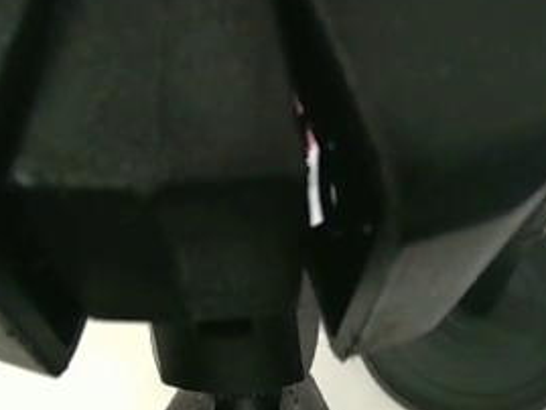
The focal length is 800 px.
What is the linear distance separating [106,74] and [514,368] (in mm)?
326

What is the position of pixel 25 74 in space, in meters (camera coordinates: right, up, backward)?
(-0.015, 0.008, -0.050)

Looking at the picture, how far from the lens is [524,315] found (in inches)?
13.91

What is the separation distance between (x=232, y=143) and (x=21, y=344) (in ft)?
0.08

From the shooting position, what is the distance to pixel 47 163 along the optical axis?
0.05 meters

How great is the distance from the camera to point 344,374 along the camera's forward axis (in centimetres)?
36.3

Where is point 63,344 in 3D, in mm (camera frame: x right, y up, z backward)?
(-17, -11, -64)

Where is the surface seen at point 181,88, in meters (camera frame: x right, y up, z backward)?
(-0.006, 0.007, -0.052)

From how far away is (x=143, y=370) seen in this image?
1.218ft

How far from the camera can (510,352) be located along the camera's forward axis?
34.8 cm

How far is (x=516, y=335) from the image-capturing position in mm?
351

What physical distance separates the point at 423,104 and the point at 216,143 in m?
0.01

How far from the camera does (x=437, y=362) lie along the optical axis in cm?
34.9

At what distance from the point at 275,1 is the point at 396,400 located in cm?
32.4

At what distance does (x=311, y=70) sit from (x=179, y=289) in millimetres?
19

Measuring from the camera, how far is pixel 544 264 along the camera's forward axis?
364mm

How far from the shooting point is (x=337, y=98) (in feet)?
0.16
